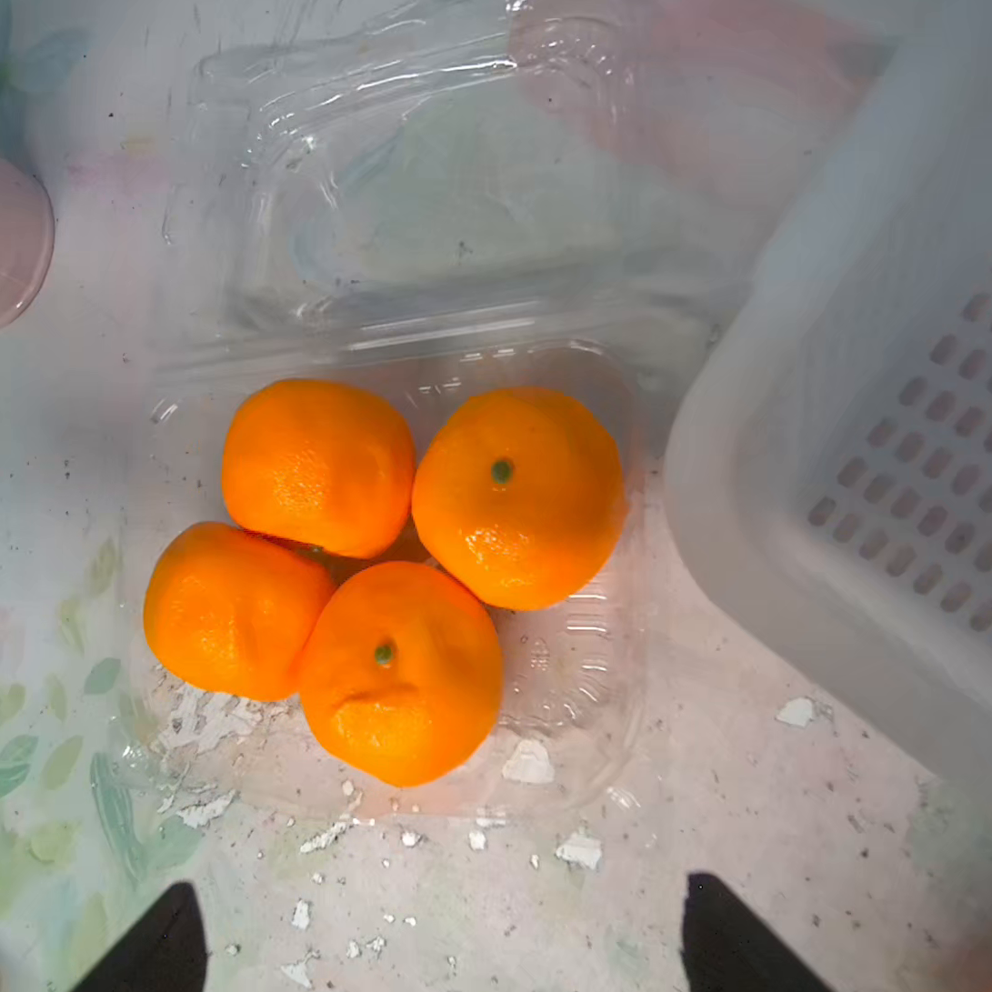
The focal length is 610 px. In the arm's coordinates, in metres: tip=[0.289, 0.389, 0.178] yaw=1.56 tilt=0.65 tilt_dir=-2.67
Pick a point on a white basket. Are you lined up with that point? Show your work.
White basket: pixel (978, 456)
Going straight down, the gripper lands at: (564, 726)
Offset right in the picture ~ 0.144 m
Offset up in the picture ~ 0.095 m
Picture right, in the arm's axes = (cos(yaw), sin(yaw)) = (cos(1.56), sin(1.56)) = (0.011, 1.000)
Picture up, in the arm's axes = (-sin(yaw), cos(yaw)) = (-1.000, 0.011)
Move = offset right * picture right + offset up * picture up = 0.144 * (0.011, 1.000) + 0.095 * (-1.000, 0.011) = (-0.093, 0.145) m
New position = tip + move = (0.289, 0.389) + (-0.093, 0.145) = (0.196, 0.534) m
Distance to move = sqrt((-0.093)**2 + 0.145**2) = 0.172 m
Lined up (within 0.02 m)? 0.172 >= 0.02, so no
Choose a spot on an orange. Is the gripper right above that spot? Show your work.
Orange: pixel (403, 657)
Going straight down, the gripper lands at: (564, 726)
Offset right in the picture ~ -0.045 m
Offset up in the picture ~ 0.028 m
Picture right, in the arm's axes = (cos(yaw), sin(yaw)) = (cos(1.56), sin(1.56)) = (0.011, 1.000)
Picture up, in the arm's axes = (-sin(yaw), cos(yaw)) = (-1.000, 0.011)
Move = offset right * picture right + offset up * picture up = -0.045 * (0.011, 1.000) + 0.028 * (-1.000, 0.011) = (-0.028, -0.045) m
New position = tip + move = (0.289, 0.389) + (-0.028, -0.045) = (0.261, 0.344) m
Distance to move = sqrt((-0.028)**2 + (-0.045)**2) = 0.053 m
Lined up (within 0.02 m)? 0.053 >= 0.02, so no
